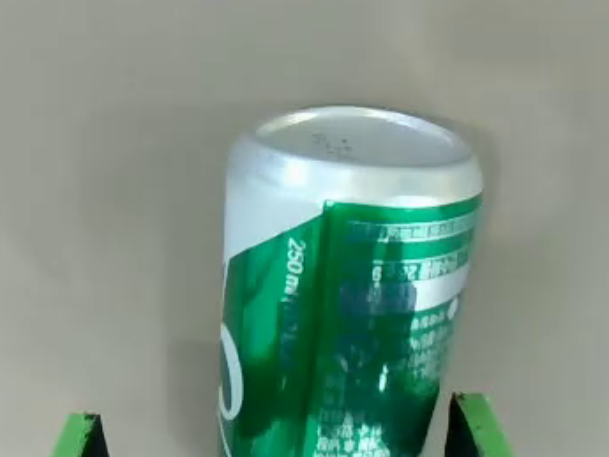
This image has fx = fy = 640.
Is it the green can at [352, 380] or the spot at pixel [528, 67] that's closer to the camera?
green can at [352, 380]
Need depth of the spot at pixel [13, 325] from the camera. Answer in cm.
20.2
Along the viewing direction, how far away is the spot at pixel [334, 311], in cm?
11.4
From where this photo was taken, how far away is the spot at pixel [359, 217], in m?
0.109
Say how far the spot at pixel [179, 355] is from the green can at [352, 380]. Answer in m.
0.091
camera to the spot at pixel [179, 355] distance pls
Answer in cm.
19.4
